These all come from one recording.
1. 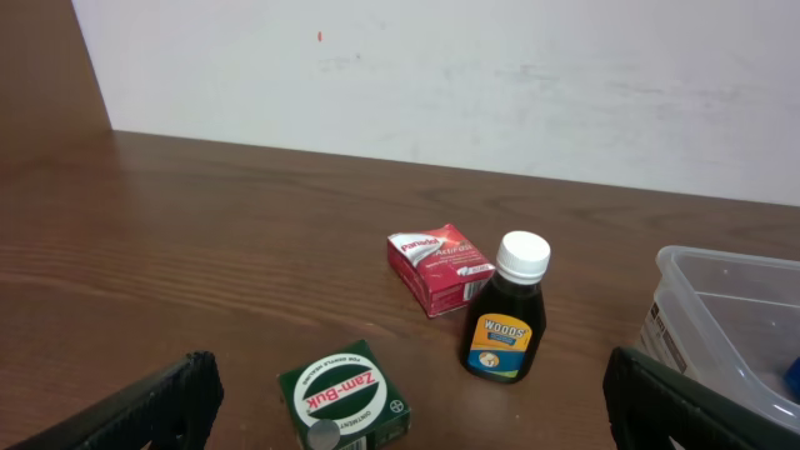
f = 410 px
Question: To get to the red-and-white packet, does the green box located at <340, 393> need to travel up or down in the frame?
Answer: up

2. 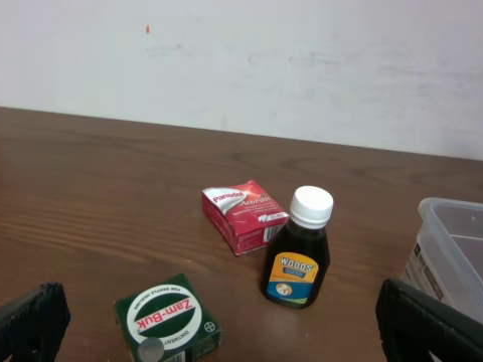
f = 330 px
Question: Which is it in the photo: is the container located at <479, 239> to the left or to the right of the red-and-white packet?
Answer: right

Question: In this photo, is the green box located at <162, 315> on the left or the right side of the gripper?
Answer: left

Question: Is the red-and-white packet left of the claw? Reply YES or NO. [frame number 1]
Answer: NO

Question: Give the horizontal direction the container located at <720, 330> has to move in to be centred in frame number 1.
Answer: left

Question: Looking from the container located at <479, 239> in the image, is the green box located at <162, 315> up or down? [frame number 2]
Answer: down

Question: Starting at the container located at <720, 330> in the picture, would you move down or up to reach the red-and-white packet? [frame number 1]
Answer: up

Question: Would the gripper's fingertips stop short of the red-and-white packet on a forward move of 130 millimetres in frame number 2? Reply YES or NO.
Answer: YES

